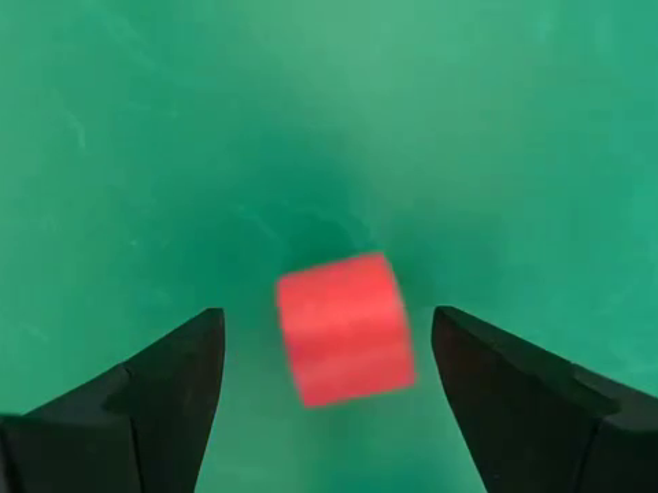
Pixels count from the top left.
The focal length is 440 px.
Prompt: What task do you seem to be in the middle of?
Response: Picking up or placing a red block

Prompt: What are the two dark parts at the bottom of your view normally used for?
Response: They are gripper fingers, used for grasping and holding objects.

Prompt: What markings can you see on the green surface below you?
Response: Faint, light scuffs and scratches

